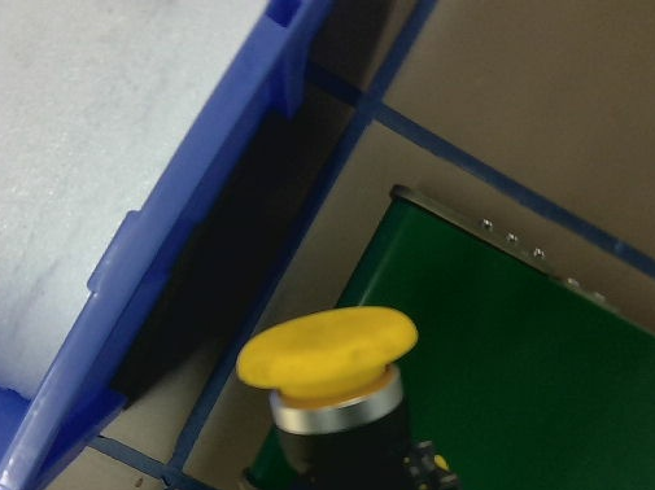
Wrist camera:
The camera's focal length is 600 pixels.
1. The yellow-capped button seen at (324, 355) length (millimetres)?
44 millimetres.
